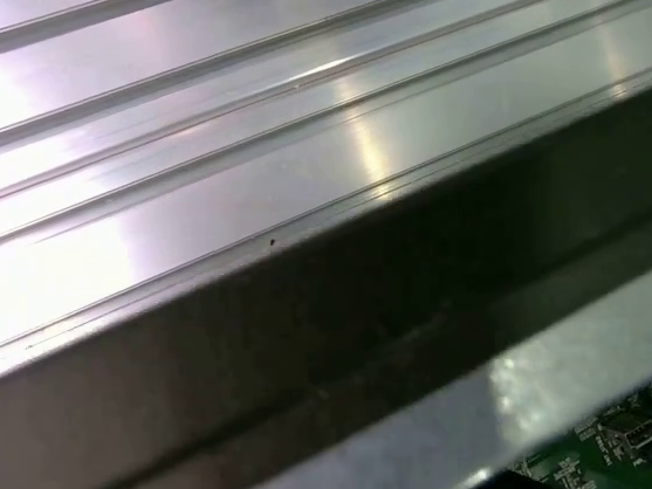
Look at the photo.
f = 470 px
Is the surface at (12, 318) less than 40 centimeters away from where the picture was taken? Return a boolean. True
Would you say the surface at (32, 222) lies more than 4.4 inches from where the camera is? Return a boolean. True
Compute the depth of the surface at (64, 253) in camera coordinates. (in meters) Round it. Approx. 0.18 meters
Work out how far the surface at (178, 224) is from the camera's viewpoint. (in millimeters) Approx. 193 millimeters
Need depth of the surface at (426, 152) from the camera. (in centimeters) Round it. Approx. 21 centimeters
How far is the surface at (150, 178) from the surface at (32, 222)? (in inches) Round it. Approx. 2 inches
